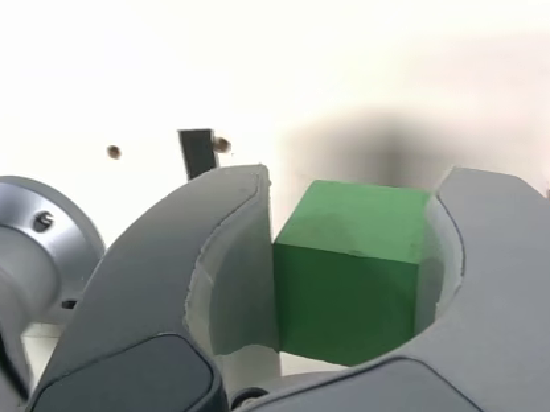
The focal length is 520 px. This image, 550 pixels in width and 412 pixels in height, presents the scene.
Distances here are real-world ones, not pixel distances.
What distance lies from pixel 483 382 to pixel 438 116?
21.2 cm

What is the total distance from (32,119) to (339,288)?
24.3 centimetres

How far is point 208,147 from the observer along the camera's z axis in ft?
0.923

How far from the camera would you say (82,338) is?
0.076 metres

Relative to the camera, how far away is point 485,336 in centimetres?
6.5

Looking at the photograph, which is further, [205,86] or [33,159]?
[33,159]

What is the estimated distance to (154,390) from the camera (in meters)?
0.067

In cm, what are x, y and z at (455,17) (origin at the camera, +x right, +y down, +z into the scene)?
(8.1, -8.5, 23.3)

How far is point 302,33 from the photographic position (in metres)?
0.248

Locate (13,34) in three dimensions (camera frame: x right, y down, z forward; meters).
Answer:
(-0.138, -0.091, 0.272)

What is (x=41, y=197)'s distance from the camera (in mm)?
304

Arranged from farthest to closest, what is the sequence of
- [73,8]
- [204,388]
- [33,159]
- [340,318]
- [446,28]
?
[33,159]
[73,8]
[446,28]
[340,318]
[204,388]

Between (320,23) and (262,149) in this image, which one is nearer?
(320,23)

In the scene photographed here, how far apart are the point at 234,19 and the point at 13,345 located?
0.662 feet

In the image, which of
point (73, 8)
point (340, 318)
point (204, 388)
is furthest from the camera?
point (73, 8)

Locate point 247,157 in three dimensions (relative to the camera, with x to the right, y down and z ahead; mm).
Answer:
(-15, -26, 281)

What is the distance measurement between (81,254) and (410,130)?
0.676 ft

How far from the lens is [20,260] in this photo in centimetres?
29.3

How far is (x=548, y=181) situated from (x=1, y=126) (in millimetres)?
300

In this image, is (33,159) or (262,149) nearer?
(262,149)

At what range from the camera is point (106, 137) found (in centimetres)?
29.0

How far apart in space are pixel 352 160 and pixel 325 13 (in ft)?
0.242

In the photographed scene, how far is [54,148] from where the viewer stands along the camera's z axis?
298 mm
